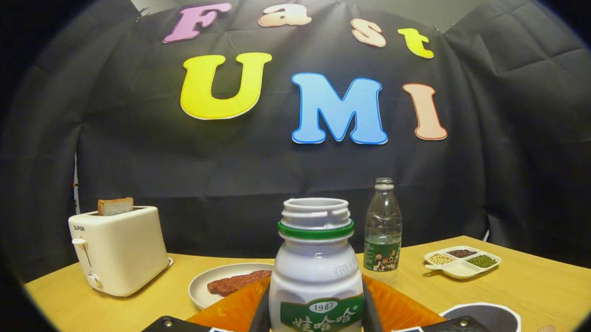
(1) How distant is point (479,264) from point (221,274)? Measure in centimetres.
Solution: 52 cm.
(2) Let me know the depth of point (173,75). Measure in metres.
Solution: 0.67 m.
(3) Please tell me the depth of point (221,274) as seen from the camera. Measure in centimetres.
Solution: 31 cm.
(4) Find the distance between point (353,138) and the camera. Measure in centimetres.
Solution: 75 cm.
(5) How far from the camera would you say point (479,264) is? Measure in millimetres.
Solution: 303 mm.
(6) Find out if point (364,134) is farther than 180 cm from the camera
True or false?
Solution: False.
